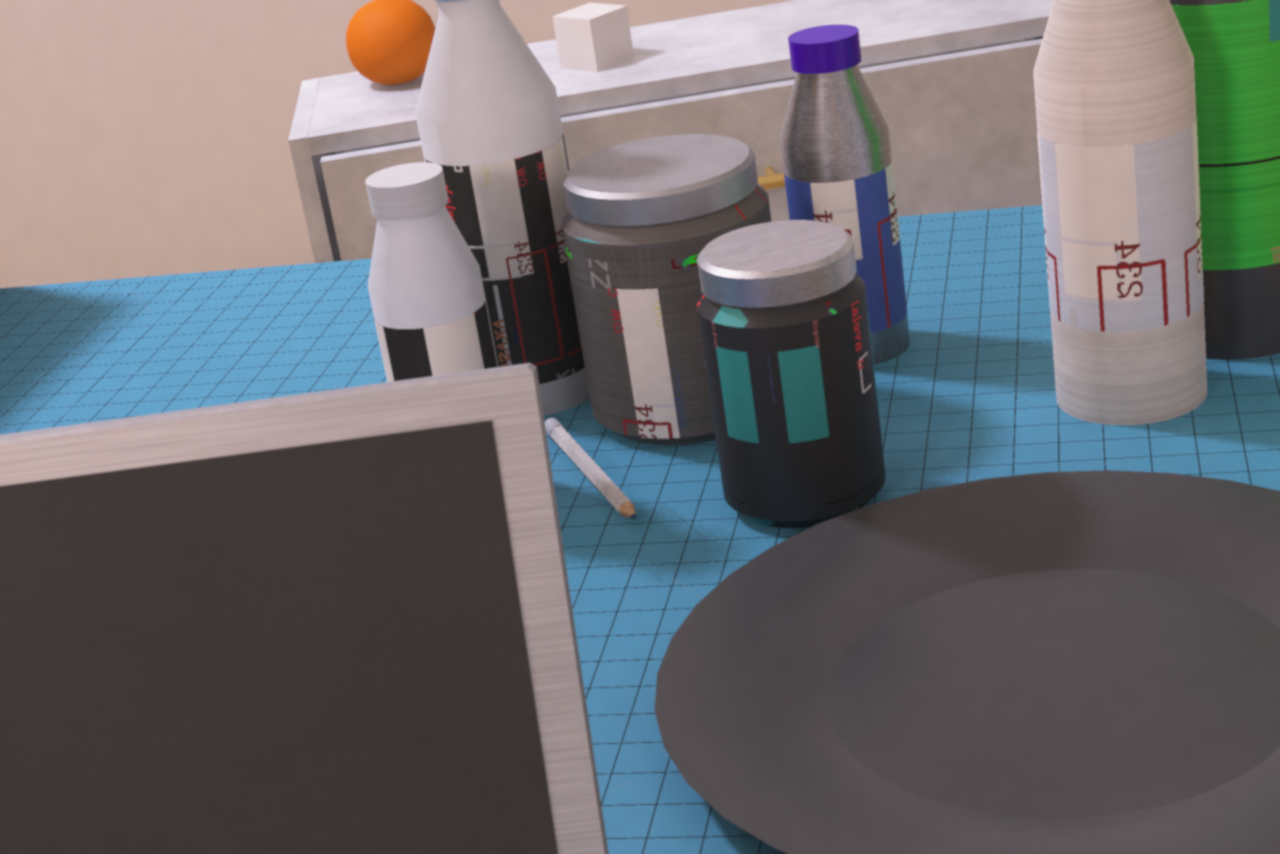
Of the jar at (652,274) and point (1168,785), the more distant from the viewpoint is the jar at (652,274).
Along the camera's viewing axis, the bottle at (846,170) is 90.5 cm out.
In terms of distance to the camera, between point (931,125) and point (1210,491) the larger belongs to point (931,125).
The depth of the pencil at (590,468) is 86.8 cm.
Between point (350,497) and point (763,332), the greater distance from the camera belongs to point (763,332).
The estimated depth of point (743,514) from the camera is 81.1 cm.
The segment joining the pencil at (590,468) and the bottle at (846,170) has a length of 16.9 cm.
